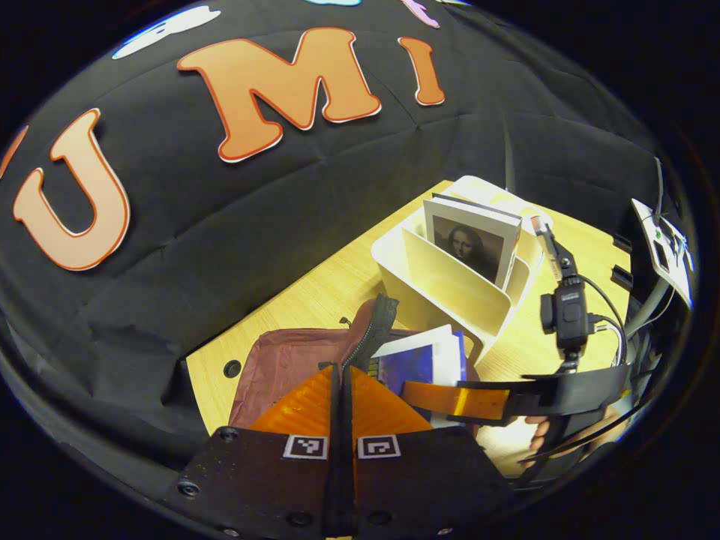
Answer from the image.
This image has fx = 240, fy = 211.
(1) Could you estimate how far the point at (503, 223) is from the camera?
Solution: ~27.6 cm
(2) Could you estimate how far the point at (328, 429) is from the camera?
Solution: ~7.3 cm
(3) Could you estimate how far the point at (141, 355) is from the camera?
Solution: ~37.1 cm
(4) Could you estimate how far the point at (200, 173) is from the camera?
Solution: ~30.9 cm
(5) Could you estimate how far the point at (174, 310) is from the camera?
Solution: ~41.3 cm
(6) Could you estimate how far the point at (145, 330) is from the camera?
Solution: ~37.3 cm
